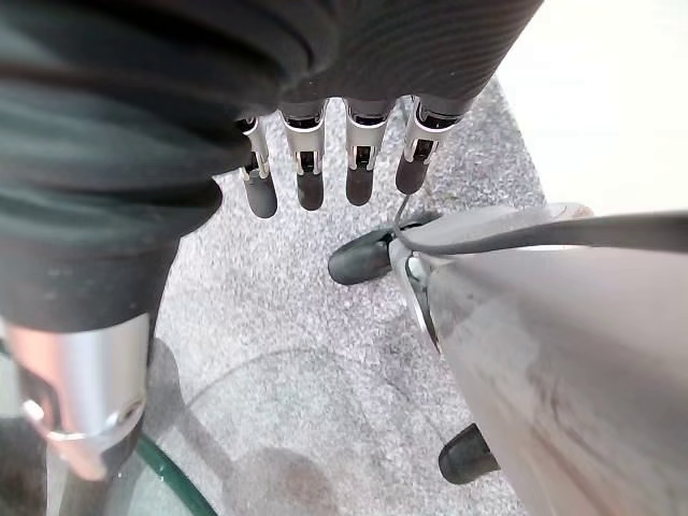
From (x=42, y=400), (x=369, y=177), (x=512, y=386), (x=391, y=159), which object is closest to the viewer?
(x=42, y=400)

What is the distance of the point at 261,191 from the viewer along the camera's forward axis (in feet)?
0.489

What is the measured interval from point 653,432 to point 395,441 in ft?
1.843

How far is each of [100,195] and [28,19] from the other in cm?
1.9

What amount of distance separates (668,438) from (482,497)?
62.6 cm

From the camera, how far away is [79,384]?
0.056m

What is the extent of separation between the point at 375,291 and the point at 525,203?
0.854 ft

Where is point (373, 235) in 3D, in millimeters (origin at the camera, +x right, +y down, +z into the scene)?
(69, -61, 516)

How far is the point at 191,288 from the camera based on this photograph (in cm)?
59.5

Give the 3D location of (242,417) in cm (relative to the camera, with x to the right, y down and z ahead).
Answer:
(-15.2, 25.1, 61.0)

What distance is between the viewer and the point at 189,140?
4.7 centimetres

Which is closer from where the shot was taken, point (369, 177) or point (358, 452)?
point (369, 177)

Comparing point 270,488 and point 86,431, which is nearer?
point 86,431

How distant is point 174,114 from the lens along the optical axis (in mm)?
45

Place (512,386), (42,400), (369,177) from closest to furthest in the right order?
(42,400), (512,386), (369,177)

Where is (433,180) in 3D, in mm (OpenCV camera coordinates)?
(162, -148, 526)

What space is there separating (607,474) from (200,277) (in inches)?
23.19

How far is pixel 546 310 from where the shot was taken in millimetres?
119

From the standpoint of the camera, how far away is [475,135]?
518 millimetres

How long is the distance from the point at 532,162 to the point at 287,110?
1.749ft

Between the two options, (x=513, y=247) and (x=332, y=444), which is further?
(x=332, y=444)

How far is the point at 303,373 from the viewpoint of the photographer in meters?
0.583

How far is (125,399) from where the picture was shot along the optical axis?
6.4cm
